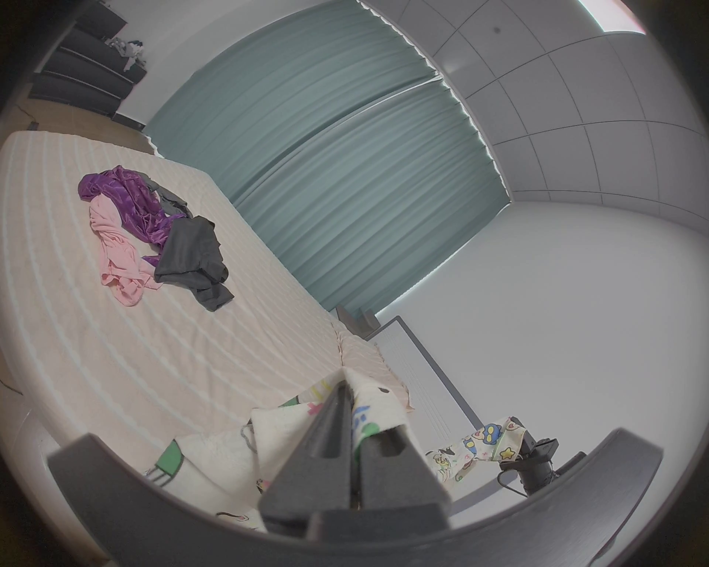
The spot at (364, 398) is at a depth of 0.072 metres.
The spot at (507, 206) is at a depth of 1.902 metres.
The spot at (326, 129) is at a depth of 1.377 metres.
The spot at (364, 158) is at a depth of 1.536 metres.
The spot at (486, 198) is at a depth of 1.828 metres.
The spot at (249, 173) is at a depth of 1.418 metres.
